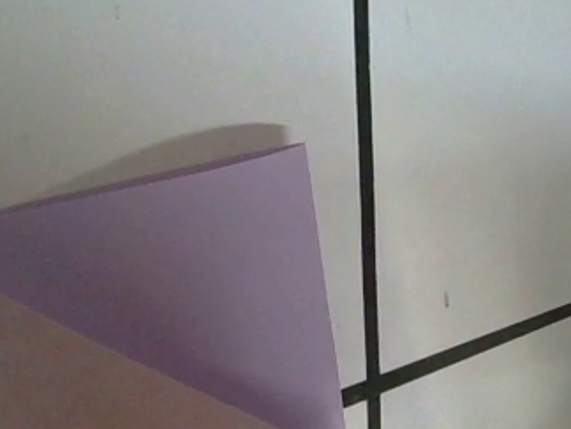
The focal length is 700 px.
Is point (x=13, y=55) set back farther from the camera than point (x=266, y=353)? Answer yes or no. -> No
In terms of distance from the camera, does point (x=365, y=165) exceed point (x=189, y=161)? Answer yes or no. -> Yes
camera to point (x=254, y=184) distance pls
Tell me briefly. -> Relative to the camera, point (x=254, y=184) sits at a depth of 11.4 centimeters.
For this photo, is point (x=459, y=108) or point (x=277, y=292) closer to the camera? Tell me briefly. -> Of point (x=459, y=108) and point (x=277, y=292), nearest the camera position is point (x=277, y=292).
